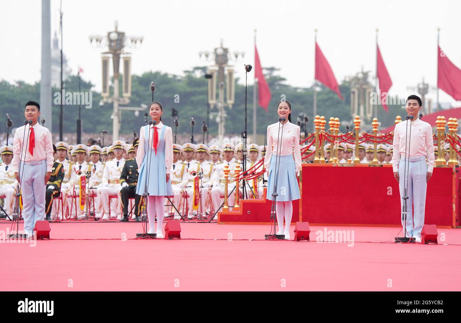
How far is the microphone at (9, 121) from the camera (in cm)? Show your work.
Opposite edges: (8, 113), (8, 127)
Real size across the line of sight ≈ 26.5 cm
Size in the image = 127 - 113 = 14 px
Focal length ≈ 740 px
Distance = focal length * real size / size in the image = 740 * 26.5 / 14 = 1400.7 cm
